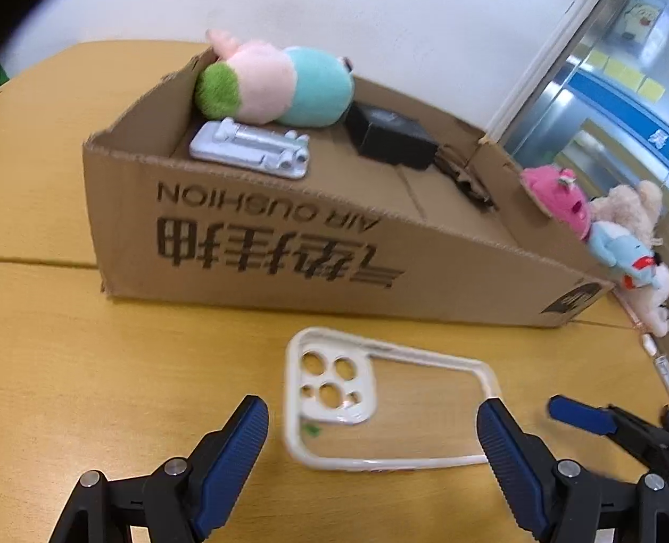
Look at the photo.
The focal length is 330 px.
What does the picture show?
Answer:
A white phone case lies on a wooden table between gripper fingers, in front of an open cardboard box holding a few items.
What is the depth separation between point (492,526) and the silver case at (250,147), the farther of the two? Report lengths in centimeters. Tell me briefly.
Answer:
In this image, the silver case at (250,147) is behind point (492,526) by roughly 14.0 centimetres.
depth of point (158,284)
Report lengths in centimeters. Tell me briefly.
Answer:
Measured from the camera, point (158,284) is 15.6 centimetres away.
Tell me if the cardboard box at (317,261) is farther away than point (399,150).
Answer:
Nope
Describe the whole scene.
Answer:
A light wooden table holds an open cardboard box with a plush toy, a silvery case and a small black box inside. In front of it lies a white phone case with round holes in one corner, with black and blue gripper fingers nearby. More plush toys sit at the right, near a glass pane and a white wall.
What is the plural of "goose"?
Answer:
Geese
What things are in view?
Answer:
Cardboard box, plush toys, phone case frame, silver case, black box, gripper fingers
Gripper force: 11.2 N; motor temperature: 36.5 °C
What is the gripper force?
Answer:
11.2 N
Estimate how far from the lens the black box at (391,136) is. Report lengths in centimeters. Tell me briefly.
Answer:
The black box at (391,136) appears at a camera distance of 36.8 centimetres.
